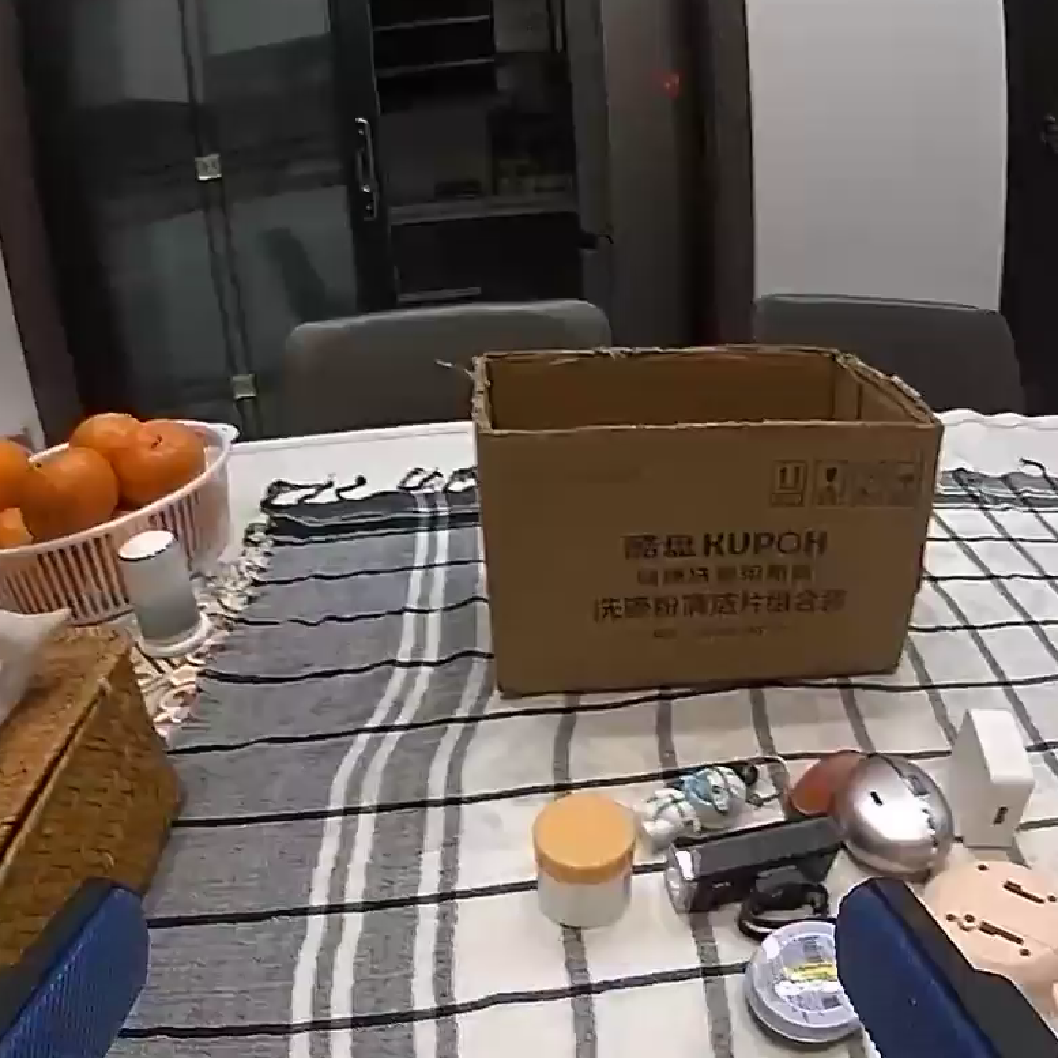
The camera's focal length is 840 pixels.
Operator: Is it false that the cardboard box at (692, 516) is smaller than the orange lid in real life?
Robot: Yes.
Operator: Suppose the woven basket at (72, 793) gets bumped rightward in the photo. Does that move it toward the centre?
Robot: Yes.
Operator: In the picture, is moving to the cardboard box at (692, 516) from the centre a move towards or away from the left edge?
Robot: Away from.
